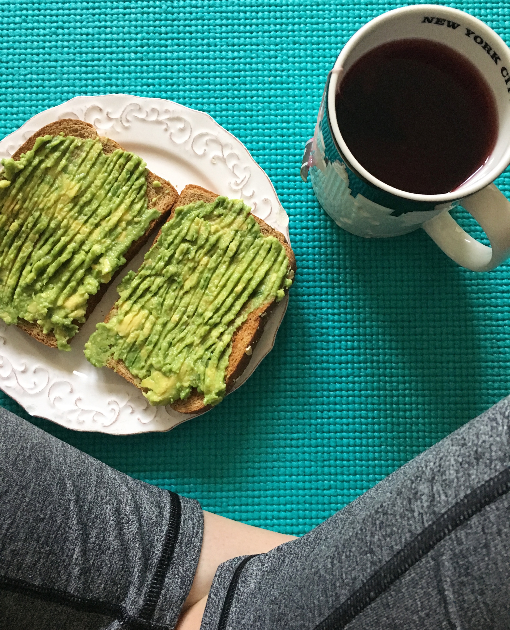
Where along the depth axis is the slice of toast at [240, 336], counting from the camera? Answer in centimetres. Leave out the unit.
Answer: 42.9
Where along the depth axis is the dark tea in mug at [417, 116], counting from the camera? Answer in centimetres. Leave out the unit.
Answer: 36.7
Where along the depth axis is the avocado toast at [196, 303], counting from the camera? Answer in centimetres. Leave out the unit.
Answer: 42.9
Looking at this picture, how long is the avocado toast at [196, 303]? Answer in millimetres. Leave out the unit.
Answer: 121
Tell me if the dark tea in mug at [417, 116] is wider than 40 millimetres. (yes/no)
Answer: Yes.
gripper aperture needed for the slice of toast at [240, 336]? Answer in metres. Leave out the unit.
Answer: 0.086
